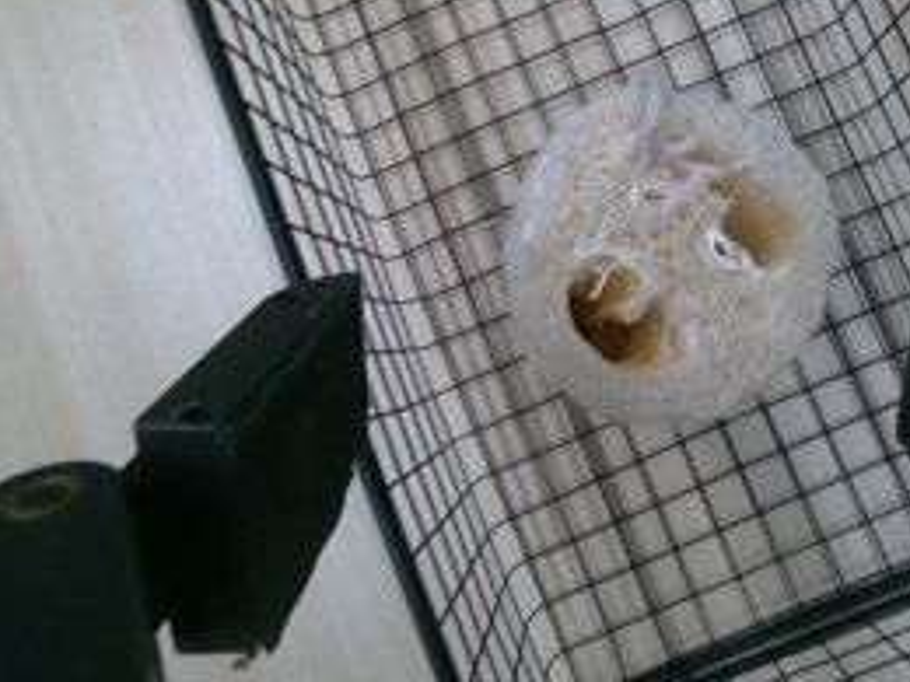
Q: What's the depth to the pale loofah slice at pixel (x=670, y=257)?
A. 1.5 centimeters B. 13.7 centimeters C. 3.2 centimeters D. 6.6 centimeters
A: B. 13.7 centimeters
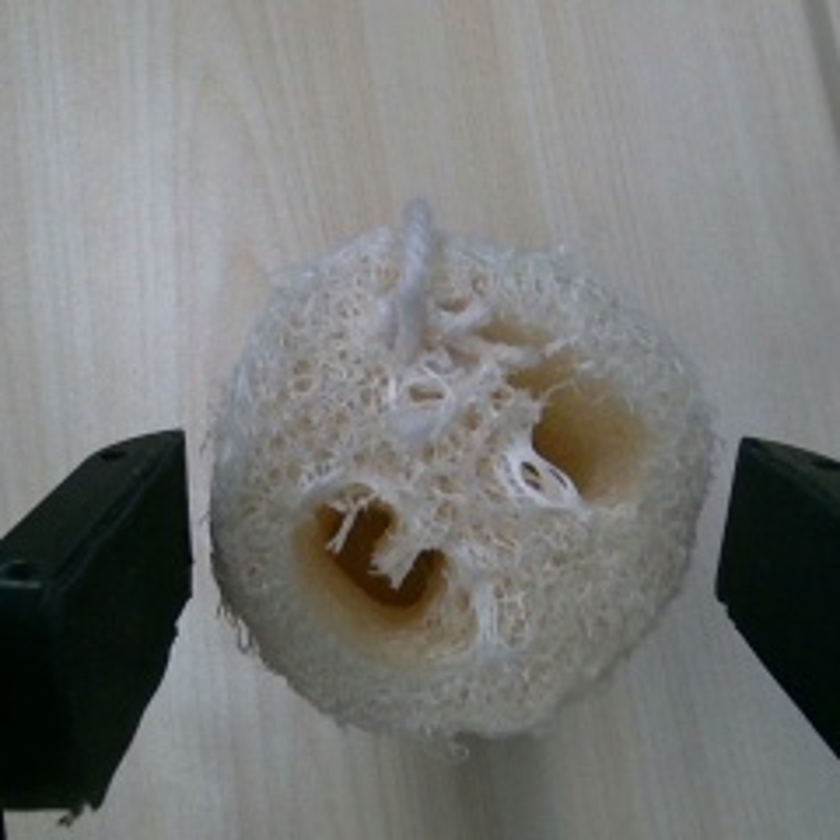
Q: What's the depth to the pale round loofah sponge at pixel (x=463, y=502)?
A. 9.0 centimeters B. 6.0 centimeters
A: A. 9.0 centimeters
